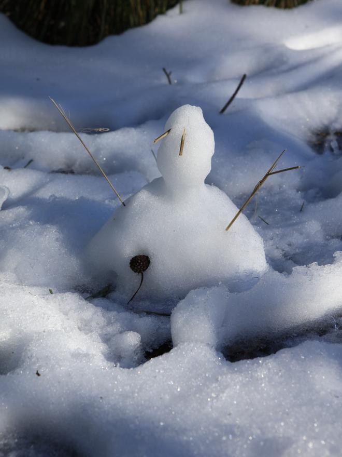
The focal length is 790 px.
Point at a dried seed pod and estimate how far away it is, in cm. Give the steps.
Pixel: (139, 268)
Opposite edges: (127, 304), (141, 254)
Apparent size = sqrt((141 - 127)**2 + (304 - 254)**2) = 52 px
Physical size ~ 5.0 cm
Depth = focal length * physical size / apparent size = 790 * 5.0 / 52 = 76.0 cm
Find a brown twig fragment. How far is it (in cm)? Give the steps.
Pixel: (86, 148)
Opposite edges: (50, 96), (124, 205)
Apparent size = sqrt((124 - 50)**2 + (205 - 96)**2) = 132 px
Physical size ~ 12.9 cm
Depth = focal length * physical size / apparent size = 790 * 12.9 / 132 = 77.2 cm
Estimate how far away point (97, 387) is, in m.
0.68
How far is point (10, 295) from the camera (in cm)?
76.4
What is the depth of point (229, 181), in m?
1.00
